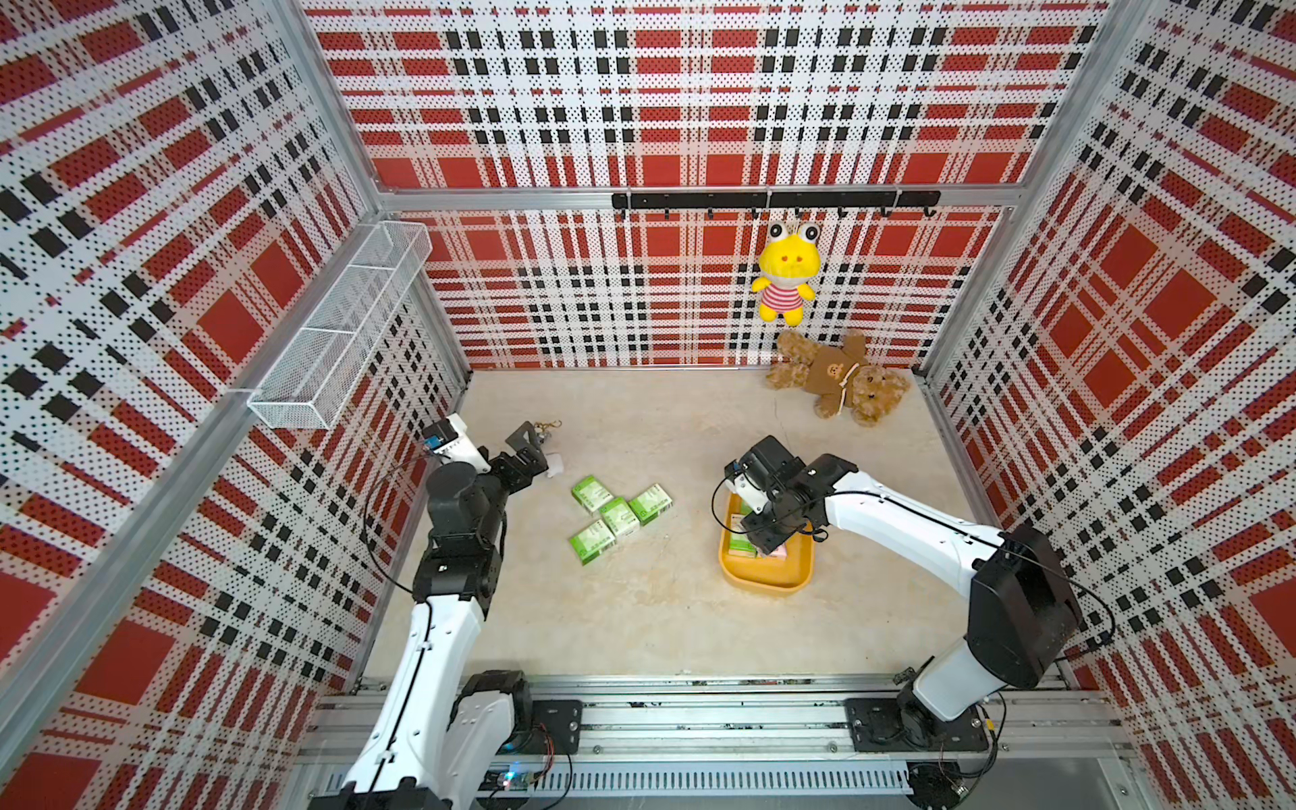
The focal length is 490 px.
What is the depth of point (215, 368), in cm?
60.8
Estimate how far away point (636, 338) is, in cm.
123.6
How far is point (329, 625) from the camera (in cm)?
80.6
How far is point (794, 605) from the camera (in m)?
0.874
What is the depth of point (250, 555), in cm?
65.5
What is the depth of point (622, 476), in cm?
105.5
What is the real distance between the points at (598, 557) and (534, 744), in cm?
30.1
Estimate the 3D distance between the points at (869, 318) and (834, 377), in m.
0.181
